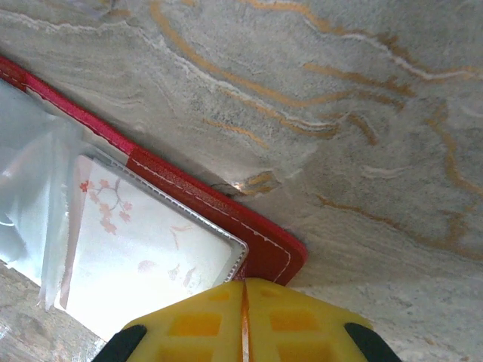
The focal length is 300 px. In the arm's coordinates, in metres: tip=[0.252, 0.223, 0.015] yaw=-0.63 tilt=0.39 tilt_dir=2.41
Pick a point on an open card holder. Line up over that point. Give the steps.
Open card holder: pixel (264, 244)
Where the gripper would land: (248, 287)
Offset right in the picture ~ 0.005 m
Offset up in the picture ~ 0.020 m
Picture right, in the arm's axes = (cos(yaw), sin(yaw)) = (cos(-0.63), sin(-0.63)) = (0.808, -0.589)
Picture up, in the arm's axes = (-sin(yaw), cos(yaw)) = (0.589, 0.808)
Move = offset right * picture right + offset up * picture up = 0.005 * (0.808, -0.589) + 0.020 * (0.589, 0.808) = (0.016, 0.013) m
Target = tip + move = (0.252, 0.223) + (0.016, 0.013) = (0.268, 0.236) m
Length of the move = sqrt(0.016**2 + 0.013**2) = 0.021 m
Lined up already (within 0.02 m)? 0.021 >= 0.02, so no
